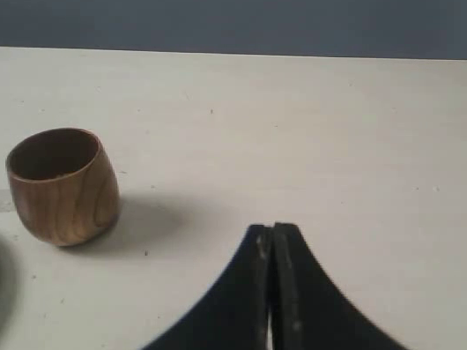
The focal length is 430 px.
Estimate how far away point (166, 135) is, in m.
0.491
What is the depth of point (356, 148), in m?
0.483
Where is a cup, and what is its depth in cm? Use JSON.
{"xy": [63, 181], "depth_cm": 30.7}
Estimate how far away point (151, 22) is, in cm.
89.8
